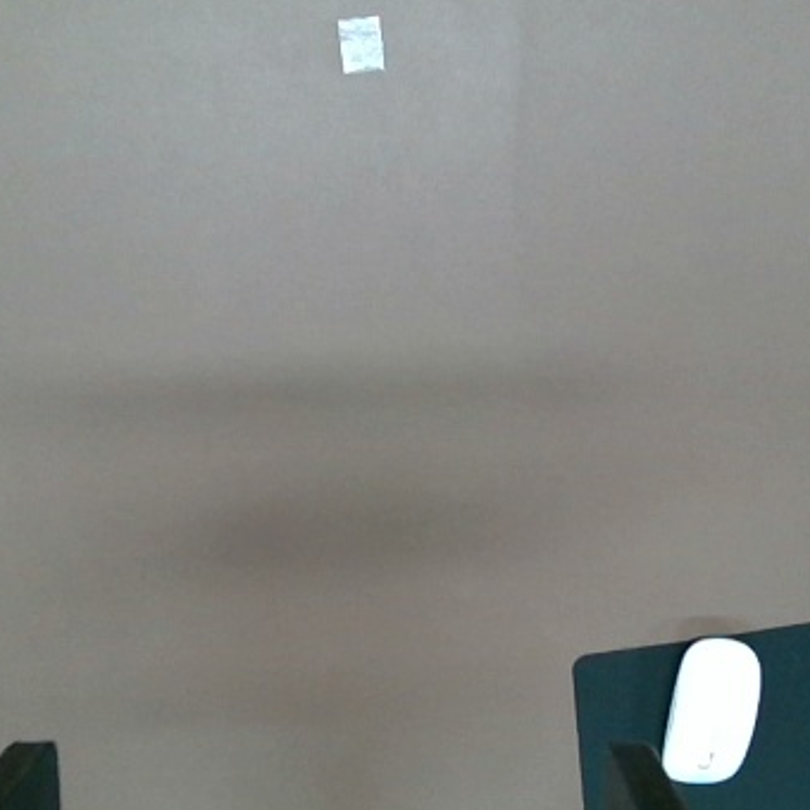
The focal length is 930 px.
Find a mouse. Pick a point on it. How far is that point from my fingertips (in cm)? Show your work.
Where the fingertips would meet: pixel (333, 764), depth ~ 16.4 cm
Mouse: pixel (713, 708), depth ~ 63.5 cm
Ahead = object depth - fingertip depth = 63.5 - 16.4 = 47.1 cm
Right of the fingertips ~ 23.3 cm
Down from the fingertips ~ 14.0 cm
Total distance = sqrt(ahead**2 + right**2 + down**2) = sqrt(47.1**2 + 23.3**2 + 14.0**2) = 54.4 cm
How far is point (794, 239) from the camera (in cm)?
57.3
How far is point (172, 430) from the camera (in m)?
0.585
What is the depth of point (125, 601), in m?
0.612
